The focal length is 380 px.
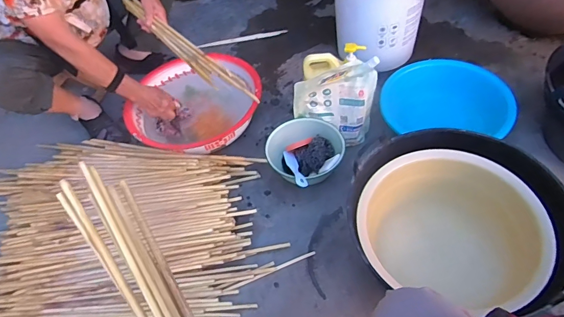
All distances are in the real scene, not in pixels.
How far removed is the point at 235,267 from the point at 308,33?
0.924 meters

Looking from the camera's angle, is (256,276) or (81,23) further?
(81,23)

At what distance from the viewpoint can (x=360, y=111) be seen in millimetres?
981

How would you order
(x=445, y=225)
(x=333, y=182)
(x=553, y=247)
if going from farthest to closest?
(x=333, y=182)
(x=445, y=225)
(x=553, y=247)

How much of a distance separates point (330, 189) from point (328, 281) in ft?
0.771

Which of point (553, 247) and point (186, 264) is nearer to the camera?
point (553, 247)

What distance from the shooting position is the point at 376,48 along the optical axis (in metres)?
1.134

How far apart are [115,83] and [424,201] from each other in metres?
0.804

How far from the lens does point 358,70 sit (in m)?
0.907

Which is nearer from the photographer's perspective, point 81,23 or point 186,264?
point 186,264

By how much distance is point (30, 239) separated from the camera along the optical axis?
36.32 inches

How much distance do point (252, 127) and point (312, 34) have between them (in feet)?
1.617

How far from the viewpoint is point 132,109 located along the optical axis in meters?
1.095

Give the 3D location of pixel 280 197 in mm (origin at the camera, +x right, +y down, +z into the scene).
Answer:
(-3, 103, 991)

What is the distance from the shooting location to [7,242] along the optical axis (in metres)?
0.931

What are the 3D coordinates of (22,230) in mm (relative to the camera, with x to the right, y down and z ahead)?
(-617, 173, 937)

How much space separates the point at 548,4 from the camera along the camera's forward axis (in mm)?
1026

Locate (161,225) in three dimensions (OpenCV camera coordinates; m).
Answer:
(-0.267, 0.152, 0.865)

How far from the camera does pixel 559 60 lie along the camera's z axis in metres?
0.929

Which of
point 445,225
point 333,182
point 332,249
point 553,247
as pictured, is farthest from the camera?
point 333,182

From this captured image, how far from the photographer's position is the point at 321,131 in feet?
3.296

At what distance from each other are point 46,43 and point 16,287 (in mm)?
555

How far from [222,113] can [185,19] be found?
23.35 inches
